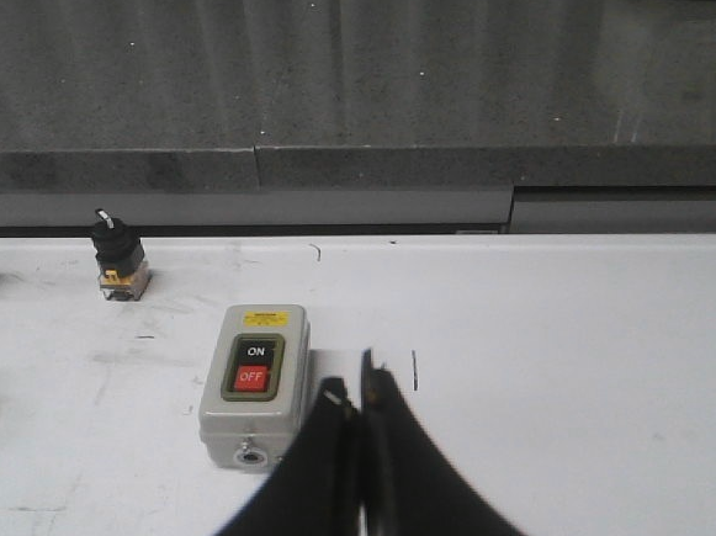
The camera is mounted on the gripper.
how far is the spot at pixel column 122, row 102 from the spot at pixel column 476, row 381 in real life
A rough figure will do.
The direct distance between the spot at pixel column 476, row 381 and the spot at pixel column 122, row 102 works out to 17 inches.
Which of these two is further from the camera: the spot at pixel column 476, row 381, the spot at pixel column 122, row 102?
Of the spot at pixel column 476, row 381 and the spot at pixel column 122, row 102, the one with the larger depth is the spot at pixel column 122, row 102.
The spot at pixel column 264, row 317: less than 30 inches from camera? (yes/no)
yes
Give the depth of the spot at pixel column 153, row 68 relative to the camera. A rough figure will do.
The spot at pixel column 153, row 68 has a depth from the camera of 26 inches.
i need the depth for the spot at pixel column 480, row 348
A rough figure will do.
Relative to the camera, the spot at pixel column 480, row 348 sits at a depth of 18 inches.
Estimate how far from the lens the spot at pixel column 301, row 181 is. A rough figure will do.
The spot at pixel column 301, row 181 appears at a camera distance of 20 inches.
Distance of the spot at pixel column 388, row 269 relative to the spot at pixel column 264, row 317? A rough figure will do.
The spot at pixel column 264, row 317 and the spot at pixel column 388, row 269 sit about 6 inches from each other.
